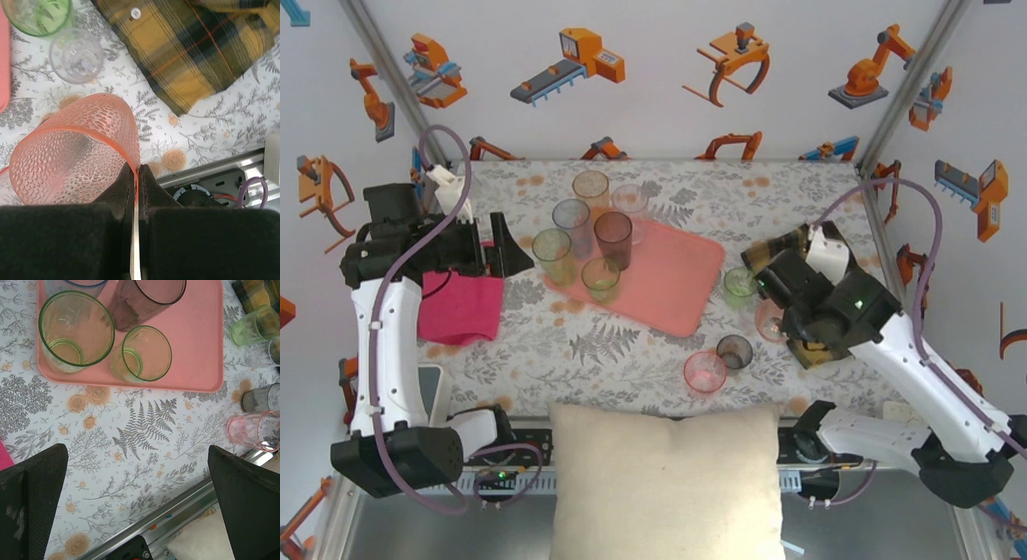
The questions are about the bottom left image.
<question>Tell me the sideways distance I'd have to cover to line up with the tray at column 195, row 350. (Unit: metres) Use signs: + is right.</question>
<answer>0.124</answer>
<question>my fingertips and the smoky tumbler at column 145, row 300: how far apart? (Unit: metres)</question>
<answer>0.220</answer>
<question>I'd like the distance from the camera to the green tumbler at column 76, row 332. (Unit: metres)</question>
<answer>0.348</answer>
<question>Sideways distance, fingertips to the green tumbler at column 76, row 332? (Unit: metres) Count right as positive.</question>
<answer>-0.094</answer>
